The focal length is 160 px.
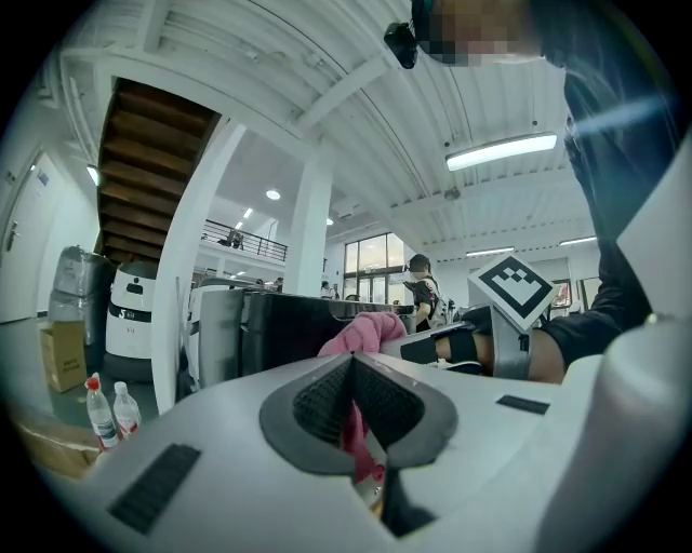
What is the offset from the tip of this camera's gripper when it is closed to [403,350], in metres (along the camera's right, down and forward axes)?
(0.039, 0.014, 0.018)

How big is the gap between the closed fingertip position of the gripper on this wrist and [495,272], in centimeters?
13.7

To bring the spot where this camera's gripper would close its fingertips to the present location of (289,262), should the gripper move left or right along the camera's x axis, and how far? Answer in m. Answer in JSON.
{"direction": "left", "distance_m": 0.494}

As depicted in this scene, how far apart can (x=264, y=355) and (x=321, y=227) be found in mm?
1343

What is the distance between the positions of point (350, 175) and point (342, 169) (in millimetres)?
156

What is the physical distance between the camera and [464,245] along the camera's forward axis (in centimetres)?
354.9

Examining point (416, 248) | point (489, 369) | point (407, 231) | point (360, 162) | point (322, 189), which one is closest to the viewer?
point (489, 369)

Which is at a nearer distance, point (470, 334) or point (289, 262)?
point (470, 334)

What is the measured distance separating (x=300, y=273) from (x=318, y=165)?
3.486 ft

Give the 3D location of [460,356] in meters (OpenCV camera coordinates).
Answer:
(0.092, 0.071, 0.111)

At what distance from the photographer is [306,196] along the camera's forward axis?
52.85 inches

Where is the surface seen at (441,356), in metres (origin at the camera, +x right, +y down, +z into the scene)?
(0.078, 0.071, 0.117)

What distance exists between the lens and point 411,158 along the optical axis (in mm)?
1665

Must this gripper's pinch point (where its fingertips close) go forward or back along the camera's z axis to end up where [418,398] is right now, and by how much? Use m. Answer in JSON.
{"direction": "back", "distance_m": 0.050}

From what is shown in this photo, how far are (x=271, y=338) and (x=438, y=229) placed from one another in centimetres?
390.4

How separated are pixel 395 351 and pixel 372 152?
7.037 feet

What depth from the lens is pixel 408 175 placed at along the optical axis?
195.7 centimetres

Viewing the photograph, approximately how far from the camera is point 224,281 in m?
1.171

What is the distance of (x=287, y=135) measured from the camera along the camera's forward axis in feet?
3.936

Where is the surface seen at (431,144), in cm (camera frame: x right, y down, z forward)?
(91.9, -142.1, 141.9)

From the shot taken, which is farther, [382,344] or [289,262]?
[289,262]

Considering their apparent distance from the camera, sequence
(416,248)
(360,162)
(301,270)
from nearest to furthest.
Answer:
1. (301,270)
2. (360,162)
3. (416,248)

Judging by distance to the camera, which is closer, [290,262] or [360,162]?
[290,262]

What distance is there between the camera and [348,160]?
1762 millimetres

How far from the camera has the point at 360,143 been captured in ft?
5.070

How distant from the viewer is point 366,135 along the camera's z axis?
1442mm

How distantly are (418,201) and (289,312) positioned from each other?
280.7 centimetres
